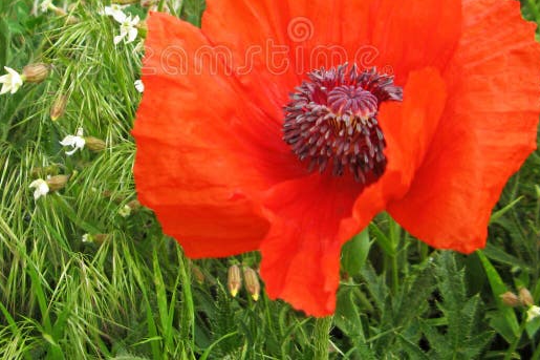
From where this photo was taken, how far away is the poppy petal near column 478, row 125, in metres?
The poppy petal near column 478, row 125 lies at roughly 0.322 metres from the camera.
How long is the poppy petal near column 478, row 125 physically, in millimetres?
A ruler laid along the poppy petal near column 478, row 125 would read about 68 millimetres.
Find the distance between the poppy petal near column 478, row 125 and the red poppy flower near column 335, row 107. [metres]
The poppy petal near column 478, row 125 and the red poppy flower near column 335, row 107 sit about 0.042 metres from each other.
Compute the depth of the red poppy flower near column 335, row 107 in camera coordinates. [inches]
The red poppy flower near column 335, row 107 has a depth from the camera of 13.5 inches.
